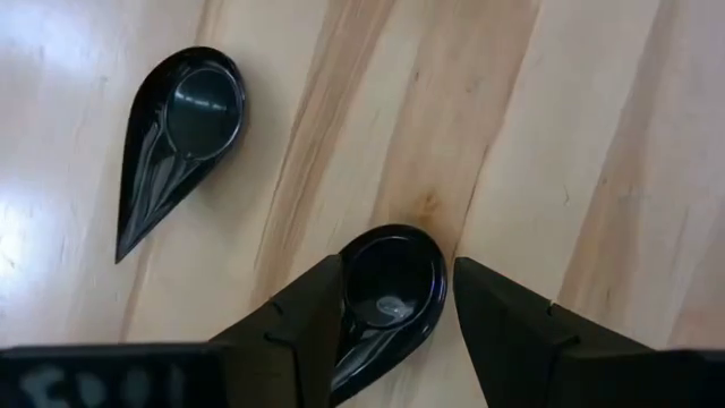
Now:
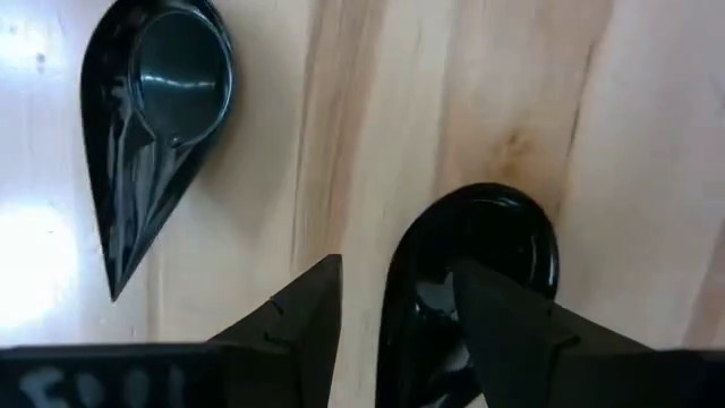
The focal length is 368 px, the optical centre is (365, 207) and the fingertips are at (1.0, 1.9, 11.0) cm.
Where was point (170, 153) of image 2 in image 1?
[183, 163]
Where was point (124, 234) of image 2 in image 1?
[136, 214]
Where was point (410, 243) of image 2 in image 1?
[346, 257]
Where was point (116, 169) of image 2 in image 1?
[143, 166]
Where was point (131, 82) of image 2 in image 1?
[167, 110]
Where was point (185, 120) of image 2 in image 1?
[199, 143]
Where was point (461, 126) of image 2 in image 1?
[395, 182]
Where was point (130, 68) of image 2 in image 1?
[168, 101]
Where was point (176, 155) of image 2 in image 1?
[187, 166]
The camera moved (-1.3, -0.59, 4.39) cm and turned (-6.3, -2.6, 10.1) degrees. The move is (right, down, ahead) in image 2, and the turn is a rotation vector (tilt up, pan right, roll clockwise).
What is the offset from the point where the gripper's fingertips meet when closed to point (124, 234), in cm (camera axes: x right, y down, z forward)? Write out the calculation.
Same point in image 1: (136, 214)
Lens distortion: small
Corrected for the turn = (136, 214) rotated by (6.3, 2.6, -10.1) degrees = (160, 212)
Parallax in x = 160 − 124 = 36 px
Pixels from centre = 160 − 365 = -205 px
Depth = (focal length × move right − pixels from centre × move ahead) ÷ parallax = (368 × (-1.3) − (-205) × 4.39) ÷ 36 = (-478.4 − (-899.95)) ÷ 36 = 421.55 ÷ 36 = 11.7 cm
Right of the camera = (x − centre x) × depth ÷ focal length = (124 − 365) × 11.7 ÷ 368 = -7.7 cm
Down from the camera = (y − centre y) × depth ÷ focal length = (234 − 207) × 11.7 ÷ 368 = 0.9 cm
From the fingertips = (right, down, depth) − fingertips = (-7.7, 0.9, 11.7) − (1.0, 1.9, 11.0) = (-8.7, -1.0, 0.7) cm
Would the fingertips close on that exact spot? no
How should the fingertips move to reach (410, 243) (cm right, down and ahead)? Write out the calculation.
Same point in image 1: (346, 257)
Lens distortion: small
Corrected for the turn = (346, 257) rotated by (6.3, 2.6, -10.1) degrees = (368, 217)
Parallax in x = 368 − 410 = -42 px
Pixels from centre = 368 − 365 = 3 px
Depth = (focal length × move right − pixels from centre × move ahead) ÷ parallax = (368 × (-1.3) − 3 × 4.39) ÷ (-42) = (-478.4 − 13.17) ÷ (-42) = -491.57 ÷ (-42) = 11.7 cm
Right of the camera = (x − centre x) × depth ÷ focal length = (410 − 365) × 11.7 ÷ 368 = 1.4 cm
Down from the camera = (y − centre y) × depth ÷ focal length = (243 − 207) × 11.7 ÷ 368 = 1.1 cm
From the fingertips = (right, down, depth) − fingertips = (1.4, 1.1, 11.7) − (1.0, 1.9, 11.0) = (0.4, -0.8, 0.7) cm
Would the fingertips close on that exact spot? maybe
